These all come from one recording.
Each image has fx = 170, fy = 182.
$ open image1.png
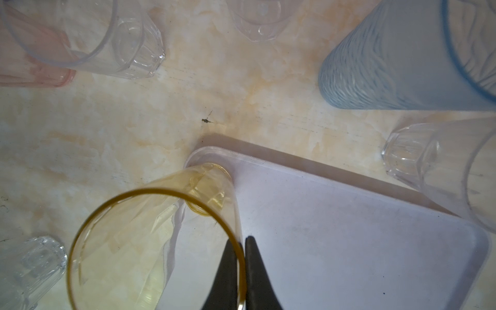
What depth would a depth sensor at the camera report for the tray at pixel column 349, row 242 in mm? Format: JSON {"answer_mm": 222}
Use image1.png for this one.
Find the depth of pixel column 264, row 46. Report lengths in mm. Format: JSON {"answer_mm": 198}
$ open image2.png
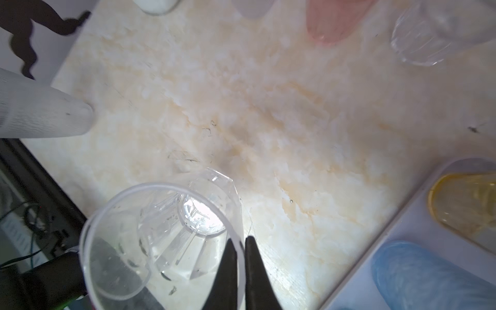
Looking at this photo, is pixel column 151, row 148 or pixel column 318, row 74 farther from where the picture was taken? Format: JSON {"answer": "pixel column 151, row 148"}
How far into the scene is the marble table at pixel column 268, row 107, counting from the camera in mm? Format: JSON {"answer_mm": 231}
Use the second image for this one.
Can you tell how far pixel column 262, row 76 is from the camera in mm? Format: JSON {"answer_mm": 234}
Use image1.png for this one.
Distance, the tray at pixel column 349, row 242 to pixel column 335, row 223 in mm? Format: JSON {"answer_mm": 30}
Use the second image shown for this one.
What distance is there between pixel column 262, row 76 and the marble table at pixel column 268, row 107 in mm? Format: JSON {"answer_mm": 41}
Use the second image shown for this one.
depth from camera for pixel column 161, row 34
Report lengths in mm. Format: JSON {"answer_mm": 267}
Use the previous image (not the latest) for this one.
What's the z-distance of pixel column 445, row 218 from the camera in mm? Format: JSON {"answer_mm": 213}
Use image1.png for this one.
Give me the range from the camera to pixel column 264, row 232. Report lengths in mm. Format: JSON {"answer_mm": 225}
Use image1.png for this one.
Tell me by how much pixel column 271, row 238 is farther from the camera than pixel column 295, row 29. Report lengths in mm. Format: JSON {"answer_mm": 31}
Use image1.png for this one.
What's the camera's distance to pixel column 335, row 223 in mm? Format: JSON {"answer_mm": 219}
